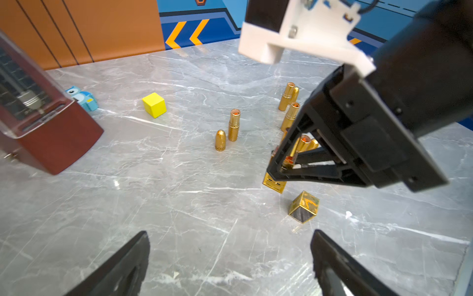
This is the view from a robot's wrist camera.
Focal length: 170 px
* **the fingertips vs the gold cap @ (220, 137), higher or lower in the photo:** lower
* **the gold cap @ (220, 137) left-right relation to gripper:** left
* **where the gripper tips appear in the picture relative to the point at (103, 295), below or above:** above
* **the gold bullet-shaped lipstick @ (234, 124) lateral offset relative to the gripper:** 0.5 cm right
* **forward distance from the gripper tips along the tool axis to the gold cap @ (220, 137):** 18.9 cm
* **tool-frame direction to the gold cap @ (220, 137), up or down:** down
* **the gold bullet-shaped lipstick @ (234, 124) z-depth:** 28.3 cm
